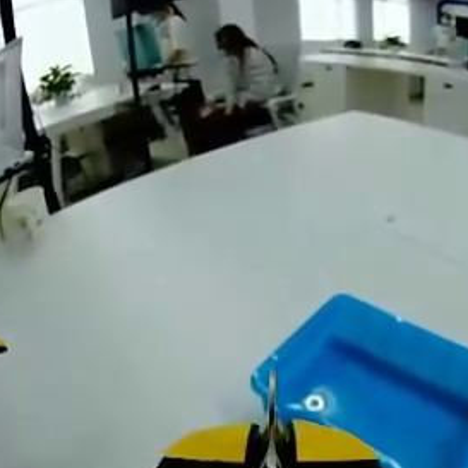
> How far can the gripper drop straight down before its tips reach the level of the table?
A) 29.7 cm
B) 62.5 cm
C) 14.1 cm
C) 14.1 cm
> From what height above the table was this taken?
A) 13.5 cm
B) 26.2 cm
B) 26.2 cm
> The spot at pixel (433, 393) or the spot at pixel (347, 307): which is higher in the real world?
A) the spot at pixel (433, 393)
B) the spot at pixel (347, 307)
B) the spot at pixel (347, 307)
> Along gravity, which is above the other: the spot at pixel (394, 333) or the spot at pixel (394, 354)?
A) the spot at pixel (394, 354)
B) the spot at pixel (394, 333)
B) the spot at pixel (394, 333)
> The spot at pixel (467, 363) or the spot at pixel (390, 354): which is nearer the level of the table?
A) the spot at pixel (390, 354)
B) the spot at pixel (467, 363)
A) the spot at pixel (390, 354)
